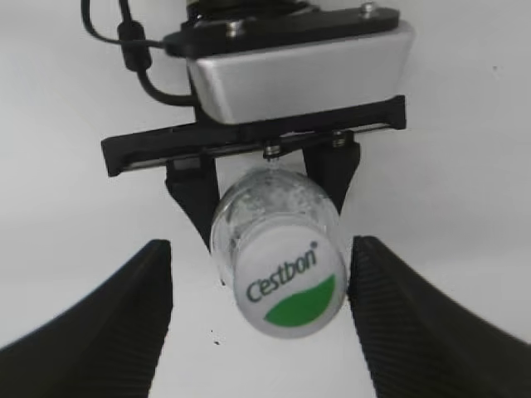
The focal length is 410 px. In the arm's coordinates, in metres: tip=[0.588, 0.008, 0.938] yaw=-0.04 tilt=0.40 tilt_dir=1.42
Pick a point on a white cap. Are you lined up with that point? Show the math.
White cap: pixel (290, 286)
Where the gripper would land: (263, 269)
Error right in the picture ≈ 0.007 m
Error up in the picture ≈ -0.002 m
Picture right, in the arm's axes = (cos(yaw), sin(yaw)) = (cos(-0.04), sin(-0.04)) = (0.999, -0.040)
Picture up, in the arm's axes = (-sin(yaw), cos(yaw)) = (0.040, 0.999)
Move = error right × picture right + error up × picture up = 0.007 × (0.999, -0.040) + (-0.002) × (0.040, 0.999) = (0.007, -0.002) m
New position = tip + move = (0.588, 0.008) + (0.007, -0.002) = (0.595, 0.006) m
Distance to move = √(0.007² + (-0.002)²) = 0.007 m
Lined up (within 0.02 m)? 0.007 < 0.02, so yes
